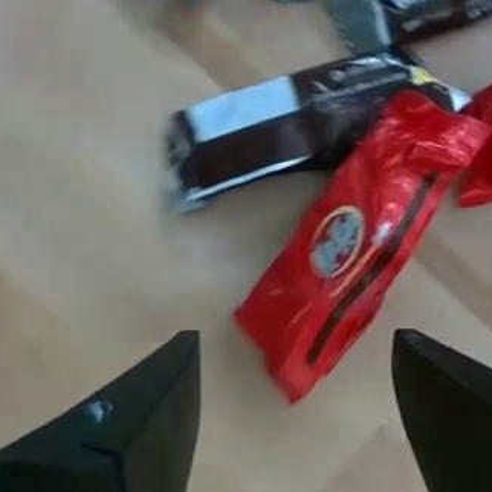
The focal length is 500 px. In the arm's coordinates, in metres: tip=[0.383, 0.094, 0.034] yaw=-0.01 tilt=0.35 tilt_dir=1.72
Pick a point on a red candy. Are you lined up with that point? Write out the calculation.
Red candy: at (307, 310)
Going straight down, the gripper lands at: (307, 339)
Error right in the picture ≈ 0.000 m
Error up in the picture ≈ 0.008 m
Picture right, in the arm's axes = (cos(yaw), sin(yaw)) = (cos(-0.01), sin(-0.01)) = (1.000, -0.010)
Picture up, in the arm's axes = (-sin(yaw), cos(yaw)) = (0.010, 1.000)
Move = error right · picture right + error up · picture up = 0.000 · (1.000, -0.010) + 0.008 · (0.010, 1.000) = (0.000, 0.008) m
New position = tip + move = (0.383, 0.094) + (0.000, 0.008) = (0.383, 0.102) m
Length of the move = √(0.000² + 0.008²) = 0.008 m
Lined up (within 0.02 m)? 0.008 < 0.02, so yes
